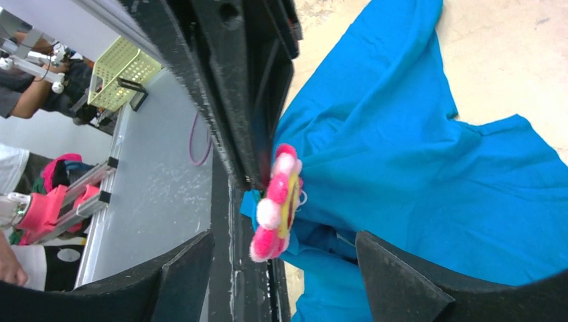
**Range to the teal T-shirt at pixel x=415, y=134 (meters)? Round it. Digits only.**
0.34

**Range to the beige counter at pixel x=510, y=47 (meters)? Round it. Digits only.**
0.32

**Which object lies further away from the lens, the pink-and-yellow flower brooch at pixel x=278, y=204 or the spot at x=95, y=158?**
spot at x=95, y=158

